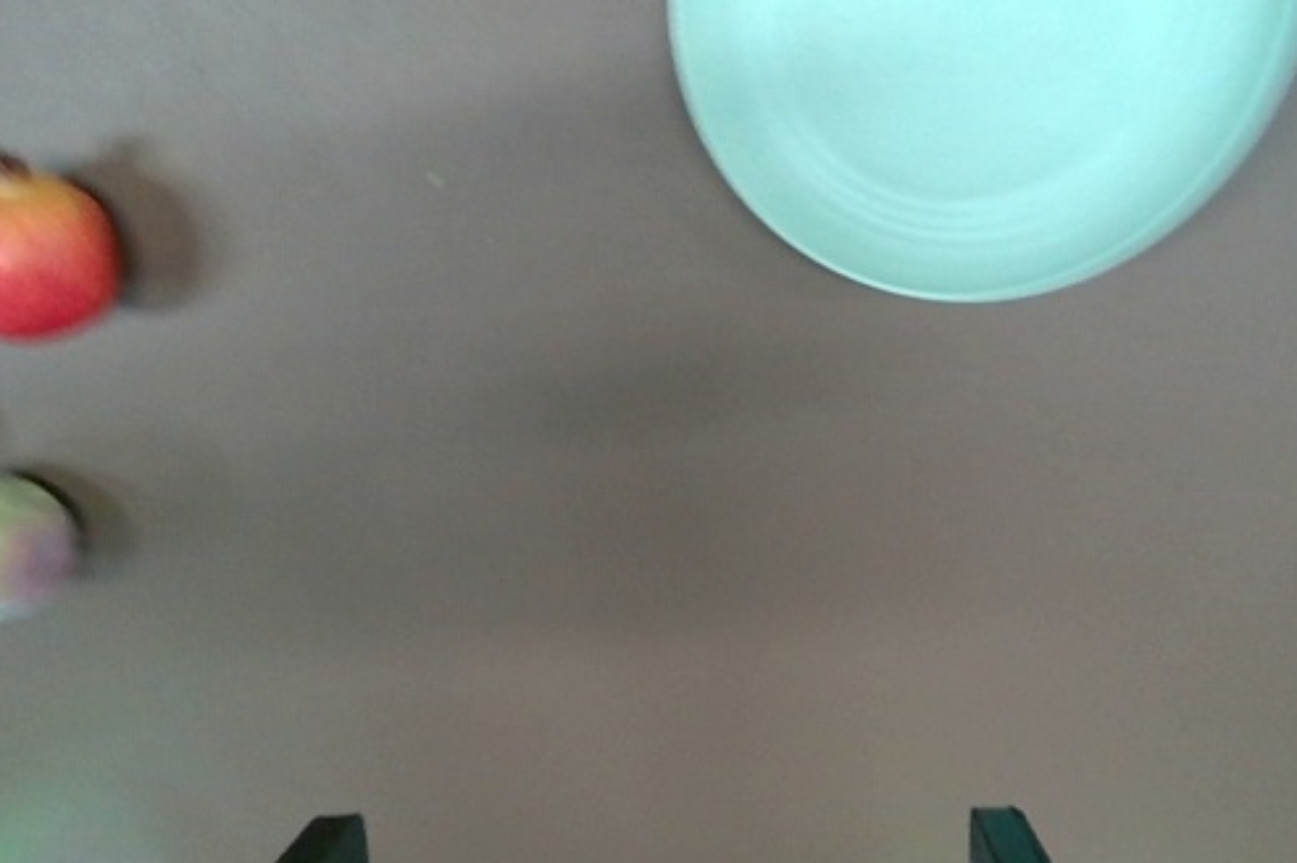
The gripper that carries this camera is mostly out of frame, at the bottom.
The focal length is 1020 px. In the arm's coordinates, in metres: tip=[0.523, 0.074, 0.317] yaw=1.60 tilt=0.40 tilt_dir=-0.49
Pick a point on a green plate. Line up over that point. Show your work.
Green plate: pixel (995, 35)
Spot straight below the gripper: (856, 277)
Gap right in the image ≈ 0.048 m
Gap up in the image ≈ 0.097 m
Image right, in the arm's axes = (cos(yaw), sin(yaw)) = (cos(1.60), sin(1.60)) = (-0.029, 1.000)
Image up, in the arm's axes = (-sin(yaw), cos(yaw)) = (-1.000, -0.029)
Move = gap right * image right + gap up * image up = 0.048 * (-0.029, 1.000) + 0.097 * (-1.000, -0.029) = (-0.098, 0.045) m
New position = tip + move = (0.523, 0.074) + (-0.098, 0.045) = (0.425, 0.119) m
Distance to move = sqrt((-0.098)^2 + 0.045^2) = 0.108 m
Lined up already (within 0.02 m)? 0.108 >= 0.02, so no
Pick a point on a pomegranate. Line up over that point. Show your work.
Pomegranate: pixel (22, 256)
Spot straight below the gripper: (856, 277)
Gap right in the image ≈ -0.366 m
Gap up in the image ≈ 0.007 m
Image right, in the arm's axes = (cos(yaw), sin(yaw)) = (cos(1.60), sin(1.60)) = (-0.029, 1.000)
Image up, in the arm's axes = (-sin(yaw), cos(yaw)) = (-1.000, -0.029)
Move = gap right * image right + gap up * image up = -0.366 * (-0.029, 1.000) + 0.007 * (-1.000, -0.029) = (0.004, -0.366) m
New position = tip + move = (0.523, 0.074) + (0.004, -0.366) = (0.527, -0.292) m
Distance to move = sqrt(0.004^2 + (-0.366)^2) = 0.366 m
Lined up already (within 0.02 m)? 0.366 >= 0.02, so no
